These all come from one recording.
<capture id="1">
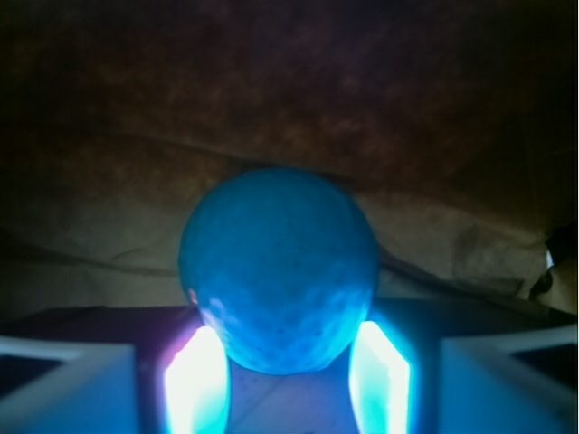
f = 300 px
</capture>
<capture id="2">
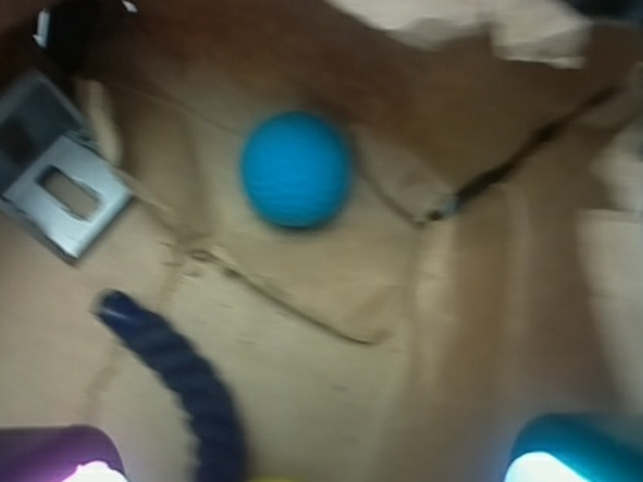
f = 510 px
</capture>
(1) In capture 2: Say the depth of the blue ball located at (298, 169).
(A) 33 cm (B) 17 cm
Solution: B
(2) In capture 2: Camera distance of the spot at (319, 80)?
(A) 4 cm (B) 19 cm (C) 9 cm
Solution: B
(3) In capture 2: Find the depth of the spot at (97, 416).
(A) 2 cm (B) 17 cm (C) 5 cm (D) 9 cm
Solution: B
